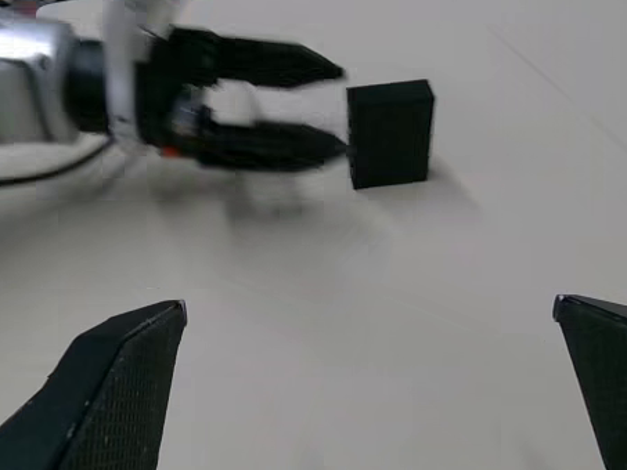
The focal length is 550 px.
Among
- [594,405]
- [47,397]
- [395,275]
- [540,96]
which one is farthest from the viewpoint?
[540,96]

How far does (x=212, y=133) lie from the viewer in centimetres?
26.8

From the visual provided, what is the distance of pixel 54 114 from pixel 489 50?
0.300m

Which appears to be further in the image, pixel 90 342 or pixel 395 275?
pixel 395 275

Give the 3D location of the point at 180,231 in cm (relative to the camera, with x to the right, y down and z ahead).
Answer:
(-6.7, -0.2, 27.8)

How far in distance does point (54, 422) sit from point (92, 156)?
30.8 cm

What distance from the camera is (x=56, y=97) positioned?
0.880 feet

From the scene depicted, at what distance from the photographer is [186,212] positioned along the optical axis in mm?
290

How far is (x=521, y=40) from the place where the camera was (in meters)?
0.417

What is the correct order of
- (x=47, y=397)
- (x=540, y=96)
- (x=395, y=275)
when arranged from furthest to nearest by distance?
1. (x=540, y=96)
2. (x=395, y=275)
3. (x=47, y=397)

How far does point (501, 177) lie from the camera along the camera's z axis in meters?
0.290

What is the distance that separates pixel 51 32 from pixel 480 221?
0.226 m

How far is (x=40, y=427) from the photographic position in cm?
6.0

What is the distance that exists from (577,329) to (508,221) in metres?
0.178

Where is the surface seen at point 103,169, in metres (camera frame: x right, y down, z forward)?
(-0.125, -0.039, 0.327)

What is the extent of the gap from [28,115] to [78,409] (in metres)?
0.250

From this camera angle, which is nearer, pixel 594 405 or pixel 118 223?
pixel 594 405

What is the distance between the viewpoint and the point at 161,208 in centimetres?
29.3

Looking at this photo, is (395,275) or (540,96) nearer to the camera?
(395,275)

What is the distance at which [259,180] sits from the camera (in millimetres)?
306

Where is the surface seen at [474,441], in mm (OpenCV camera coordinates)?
(53, 68, 175)

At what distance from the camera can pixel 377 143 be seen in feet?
0.936

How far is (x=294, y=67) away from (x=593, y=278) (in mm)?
186
